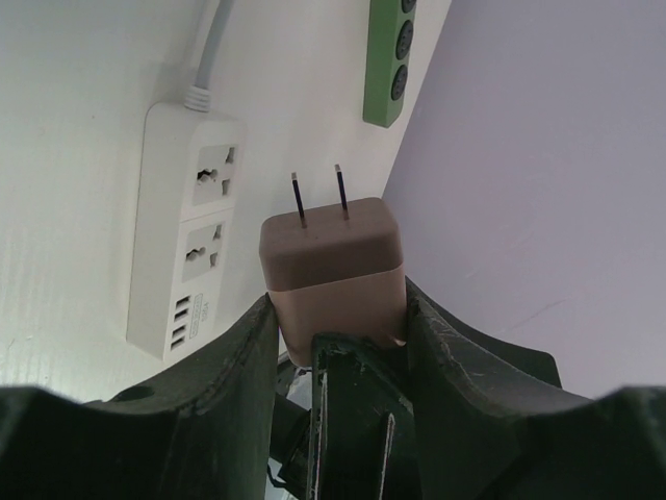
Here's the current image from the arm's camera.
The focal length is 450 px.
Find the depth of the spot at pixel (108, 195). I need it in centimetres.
Roughly 23.5 centimetres.
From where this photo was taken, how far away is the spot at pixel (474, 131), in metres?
That's 0.670 metres.
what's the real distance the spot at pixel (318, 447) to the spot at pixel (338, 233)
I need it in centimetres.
7.8 centimetres
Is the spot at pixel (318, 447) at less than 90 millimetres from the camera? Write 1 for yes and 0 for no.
0
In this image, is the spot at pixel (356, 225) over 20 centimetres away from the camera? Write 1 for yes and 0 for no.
0
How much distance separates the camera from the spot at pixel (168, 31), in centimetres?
Roughly 22.7 centimetres.
